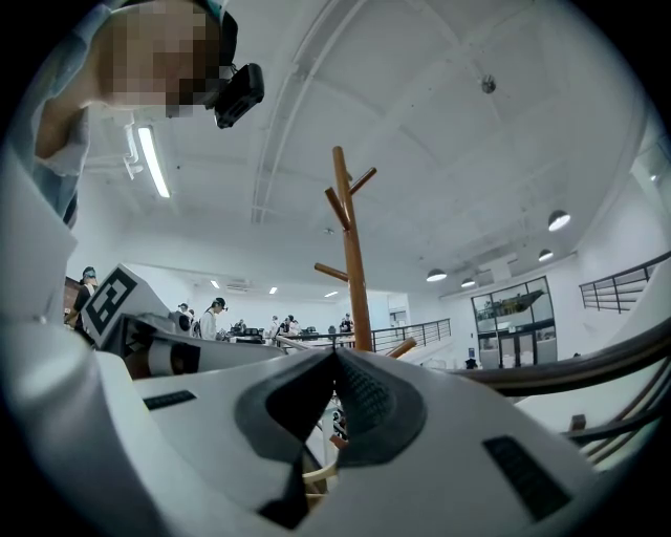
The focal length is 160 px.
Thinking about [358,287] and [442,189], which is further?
[442,189]

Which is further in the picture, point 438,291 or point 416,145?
point 438,291

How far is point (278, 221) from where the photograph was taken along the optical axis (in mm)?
3248

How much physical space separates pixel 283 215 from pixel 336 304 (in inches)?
129.36

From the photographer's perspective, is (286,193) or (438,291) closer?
(286,193)

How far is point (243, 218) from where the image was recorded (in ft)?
9.877

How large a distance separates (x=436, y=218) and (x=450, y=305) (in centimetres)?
440.2

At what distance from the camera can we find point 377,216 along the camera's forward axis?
3331 mm

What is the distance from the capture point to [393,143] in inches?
74.67

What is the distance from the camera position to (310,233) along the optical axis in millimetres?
3655

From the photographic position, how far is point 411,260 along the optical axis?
15.768ft

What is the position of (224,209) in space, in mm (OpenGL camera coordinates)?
(-2240, 1205, -2664)

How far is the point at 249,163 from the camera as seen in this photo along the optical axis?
1.875 m

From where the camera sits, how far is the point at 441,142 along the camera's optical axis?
1755 mm

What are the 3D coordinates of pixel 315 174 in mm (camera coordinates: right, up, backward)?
(-363, 1560, -2361)

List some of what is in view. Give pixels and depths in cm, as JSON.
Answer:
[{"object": "pole", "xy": [350, 253], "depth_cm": 31.8}]

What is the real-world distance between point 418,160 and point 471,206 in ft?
6.114

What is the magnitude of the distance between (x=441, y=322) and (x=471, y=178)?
536.4cm
